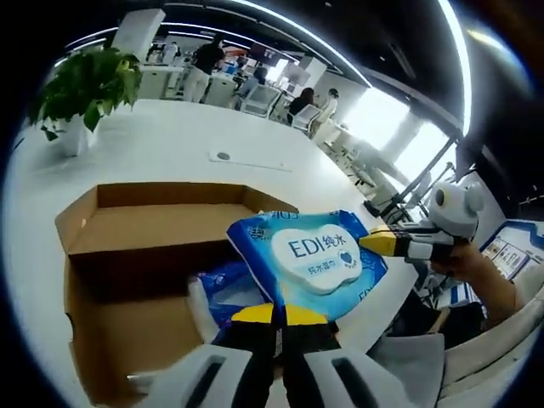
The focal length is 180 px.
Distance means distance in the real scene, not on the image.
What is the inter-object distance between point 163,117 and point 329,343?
782mm

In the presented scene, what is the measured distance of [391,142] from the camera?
3.400 meters

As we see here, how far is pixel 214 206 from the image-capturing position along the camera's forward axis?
12.18 inches

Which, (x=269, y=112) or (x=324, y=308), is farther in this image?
(x=269, y=112)

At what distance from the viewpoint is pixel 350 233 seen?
0.210 meters

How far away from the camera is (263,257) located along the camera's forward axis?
0.442ft

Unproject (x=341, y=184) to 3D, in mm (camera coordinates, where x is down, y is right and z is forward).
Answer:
(-175, 281, 784)

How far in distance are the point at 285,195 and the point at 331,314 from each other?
38.8cm

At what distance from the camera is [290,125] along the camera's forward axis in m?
2.655

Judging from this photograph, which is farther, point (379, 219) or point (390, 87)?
point (390, 87)

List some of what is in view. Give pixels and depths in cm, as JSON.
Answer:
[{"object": "open brown shoe box", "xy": [127, 238], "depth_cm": 14.4}]

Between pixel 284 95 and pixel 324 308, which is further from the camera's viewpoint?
pixel 284 95

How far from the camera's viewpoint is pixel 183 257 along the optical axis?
180mm

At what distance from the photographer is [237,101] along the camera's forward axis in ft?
7.155

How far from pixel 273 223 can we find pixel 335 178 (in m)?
0.705

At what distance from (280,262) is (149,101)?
3.211ft

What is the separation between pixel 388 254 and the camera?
18.4cm

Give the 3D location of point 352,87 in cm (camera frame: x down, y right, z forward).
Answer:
(-385.5, 206.1, 377.6)
